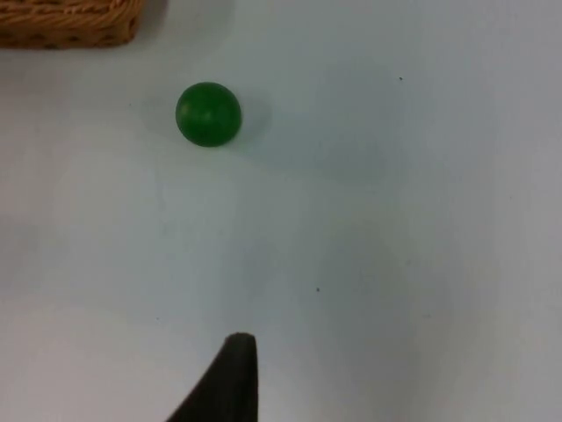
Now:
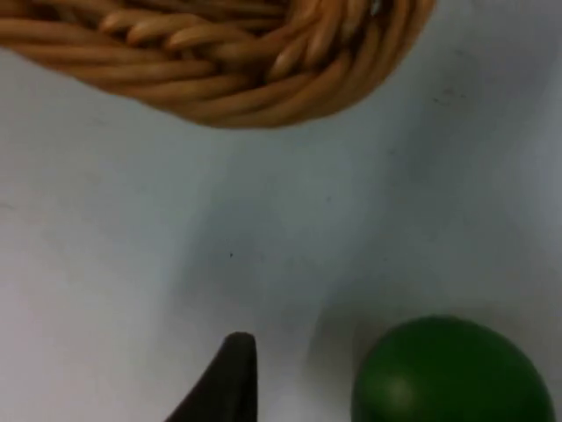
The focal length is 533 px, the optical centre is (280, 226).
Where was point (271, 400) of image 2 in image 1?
[161, 149]
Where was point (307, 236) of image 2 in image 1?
[160, 91]
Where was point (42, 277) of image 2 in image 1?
[65, 131]
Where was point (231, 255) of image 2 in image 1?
[133, 105]
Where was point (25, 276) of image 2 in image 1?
[58, 133]
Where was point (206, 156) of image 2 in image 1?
[115, 75]
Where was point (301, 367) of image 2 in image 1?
[169, 135]
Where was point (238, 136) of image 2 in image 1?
[125, 65]
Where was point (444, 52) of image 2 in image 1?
[194, 18]
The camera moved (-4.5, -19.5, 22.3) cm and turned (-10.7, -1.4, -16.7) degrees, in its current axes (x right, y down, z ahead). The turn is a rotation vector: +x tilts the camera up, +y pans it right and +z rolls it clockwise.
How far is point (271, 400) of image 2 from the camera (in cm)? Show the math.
In image 1: (161, 149)
Lens distortion: small
Corrected for the turn = (161, 149) rotated by (10.7, 1.4, 16.7) degrees = (212, 14)
Shift in y = 14 - 400 = -386 px
Pixels from centre = 14 - 226 = -212 px
Depth = (focal length × move down - pixels from centre × move ahead) / shift = (533 × (-19.5) - (-212) × 22.3) / (-386) = (-10393.5 - (-4727.6)) / (-386) = -5665.9 / (-386) = 14.7 cm
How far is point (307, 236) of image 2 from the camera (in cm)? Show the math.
In image 1: (160, 91)
Lens distortion: small
Corrected for the turn = (160, 91) rotated by (10.7, 1.4, 16.7) degrees = (227, -49)
Shift in y = -49 - 236 = -285 px
Pixels from centre = -49 - 226 = -275 px
Depth = (focal length × move down - pixels from centre × move ahead) / shift = (533 × (-19.5) - (-275) × 22.3) / (-285) = (-10393.5 - (-6132.5)) / (-285) = -4261 / (-285) = 15.0 cm
